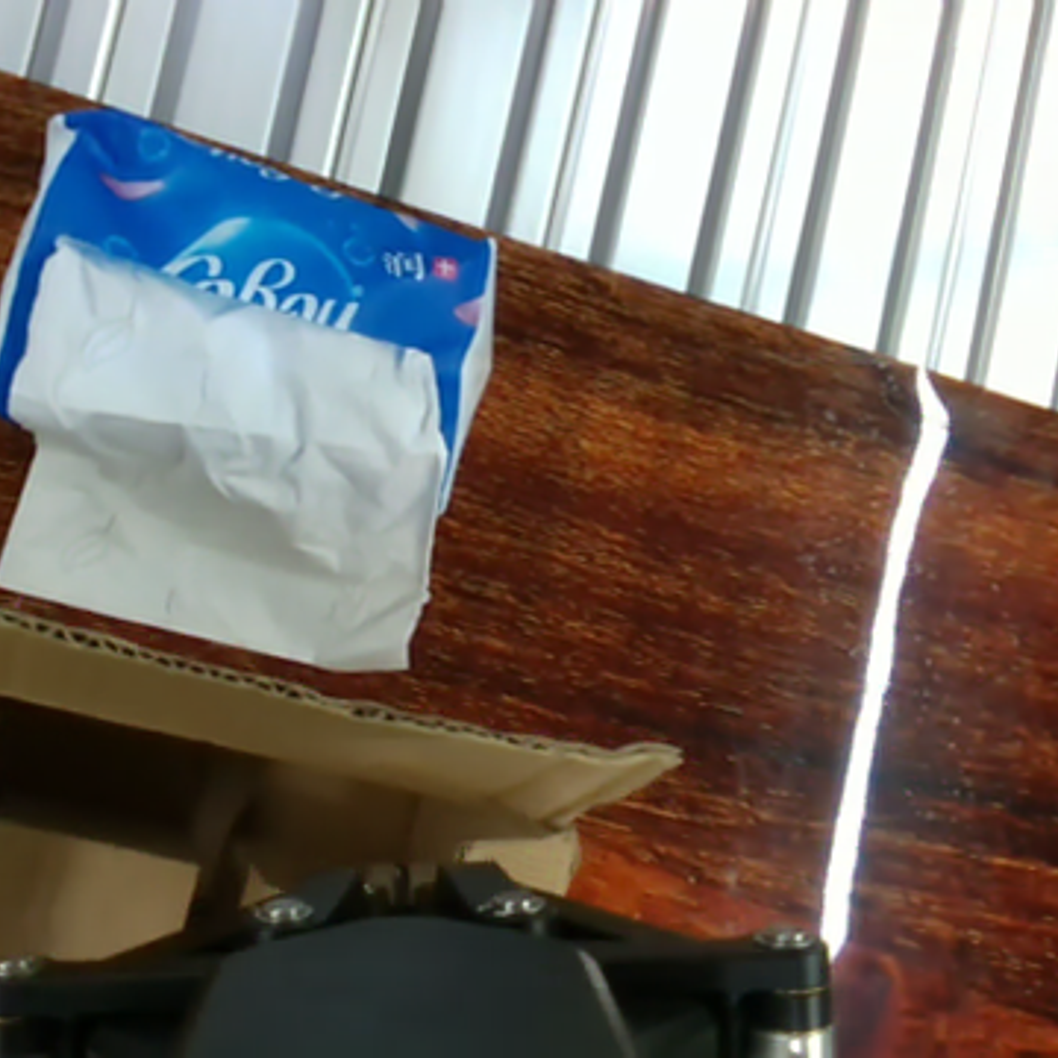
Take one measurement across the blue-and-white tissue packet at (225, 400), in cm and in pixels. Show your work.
Actual size ≈ 15.1 cm
Endpoints: (162, 628), (288, 178)
Size in pixels = √((288 − 162)² + (628 − 178)²) = 467 px
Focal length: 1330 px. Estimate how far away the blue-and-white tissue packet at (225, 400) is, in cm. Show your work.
Depth = focal length × actual size ÷ size in pixels = 1330 × 15.1 ÷ 467 = 43.0 cm
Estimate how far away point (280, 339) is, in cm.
40.0
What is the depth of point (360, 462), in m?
0.406
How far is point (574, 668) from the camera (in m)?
0.478
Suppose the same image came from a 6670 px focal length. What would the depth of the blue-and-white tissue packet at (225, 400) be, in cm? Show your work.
Depth = focal length × actual size ÷ size in pixels = 6670 × 15.1 ÷ 467 = 215.7 cm
